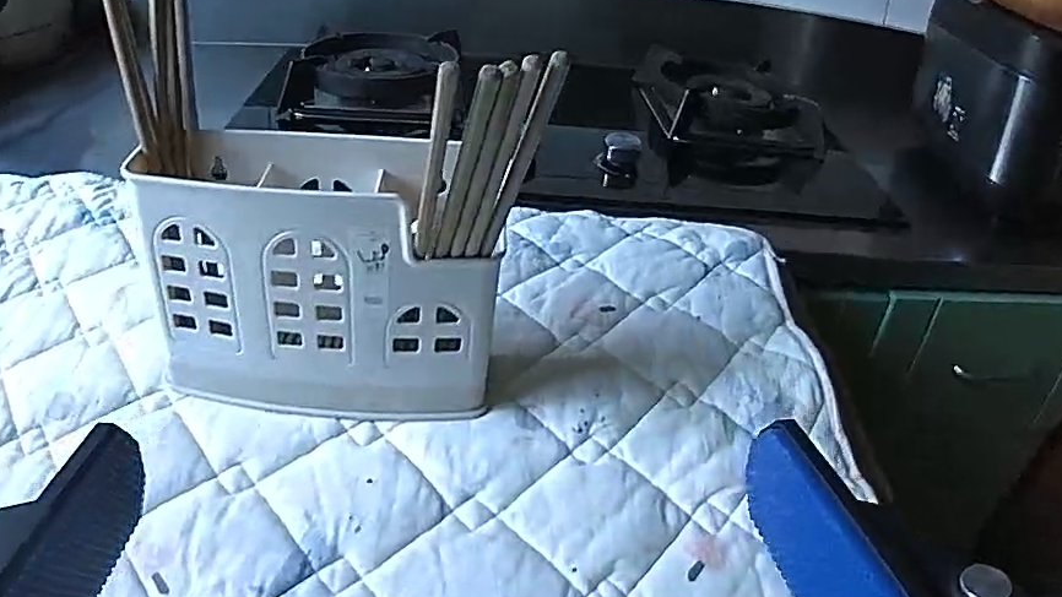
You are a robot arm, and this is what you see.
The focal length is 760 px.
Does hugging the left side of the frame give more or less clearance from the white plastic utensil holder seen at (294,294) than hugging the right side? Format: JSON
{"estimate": "less"}
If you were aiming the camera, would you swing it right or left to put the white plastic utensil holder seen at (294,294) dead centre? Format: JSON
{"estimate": "left"}
